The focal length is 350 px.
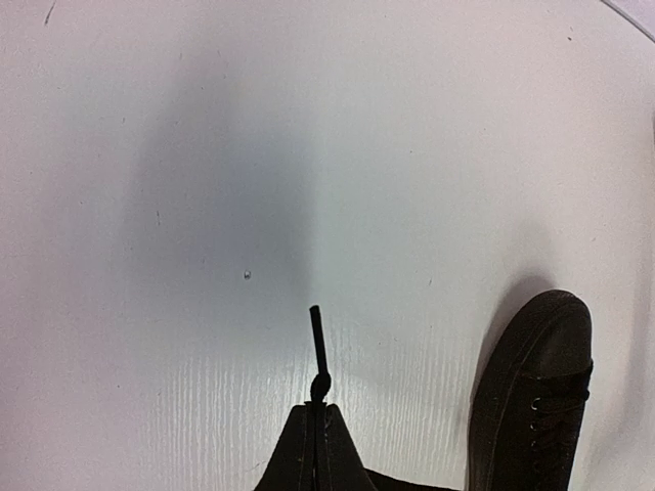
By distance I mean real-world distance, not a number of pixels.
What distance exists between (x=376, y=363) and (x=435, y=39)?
23.0 cm

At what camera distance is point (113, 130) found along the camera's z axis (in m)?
0.18

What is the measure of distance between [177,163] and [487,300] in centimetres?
21.2

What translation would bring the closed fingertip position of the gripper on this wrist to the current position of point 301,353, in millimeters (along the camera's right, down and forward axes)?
(-10, 13, 96)

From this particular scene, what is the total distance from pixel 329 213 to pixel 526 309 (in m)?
0.14

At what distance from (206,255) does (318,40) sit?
15.5cm

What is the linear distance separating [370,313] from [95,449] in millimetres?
200

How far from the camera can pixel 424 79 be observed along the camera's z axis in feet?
0.71

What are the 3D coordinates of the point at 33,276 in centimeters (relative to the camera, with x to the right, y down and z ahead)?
(-17.9, 2.3, 16.6)

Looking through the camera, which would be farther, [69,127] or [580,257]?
[580,257]

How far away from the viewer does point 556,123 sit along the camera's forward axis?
234mm

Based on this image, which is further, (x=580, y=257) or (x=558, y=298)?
(x=580, y=257)

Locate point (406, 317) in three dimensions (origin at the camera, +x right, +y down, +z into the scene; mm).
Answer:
(53, 47, 201)

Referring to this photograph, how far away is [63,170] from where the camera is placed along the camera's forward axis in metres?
0.17

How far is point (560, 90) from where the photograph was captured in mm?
239

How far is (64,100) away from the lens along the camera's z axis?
0.578 feet

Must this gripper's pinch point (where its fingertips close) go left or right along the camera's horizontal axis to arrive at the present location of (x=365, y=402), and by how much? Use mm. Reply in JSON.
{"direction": "right", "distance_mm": 28}

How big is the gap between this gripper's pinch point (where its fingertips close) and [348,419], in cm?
11.5

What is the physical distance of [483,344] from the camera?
0.21 metres

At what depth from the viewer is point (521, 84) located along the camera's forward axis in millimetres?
230

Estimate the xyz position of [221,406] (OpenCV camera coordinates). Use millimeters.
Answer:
(-56, 97, 181)

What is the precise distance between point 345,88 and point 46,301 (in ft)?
0.76

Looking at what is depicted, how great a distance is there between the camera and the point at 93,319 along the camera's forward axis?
0.17 metres

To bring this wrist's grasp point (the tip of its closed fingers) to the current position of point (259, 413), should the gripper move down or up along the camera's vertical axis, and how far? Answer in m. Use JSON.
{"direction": "down", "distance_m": 0.050}

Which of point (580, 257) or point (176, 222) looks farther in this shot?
point (580, 257)
